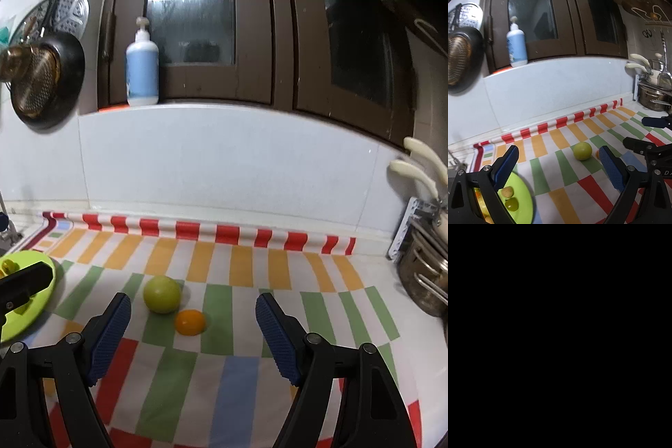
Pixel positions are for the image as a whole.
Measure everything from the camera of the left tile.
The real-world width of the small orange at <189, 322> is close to 37 mm.
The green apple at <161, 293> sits 247 mm from the camera.
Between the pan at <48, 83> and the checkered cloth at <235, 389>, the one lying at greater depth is the pan.
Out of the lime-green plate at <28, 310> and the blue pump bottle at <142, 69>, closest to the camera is the lime-green plate.
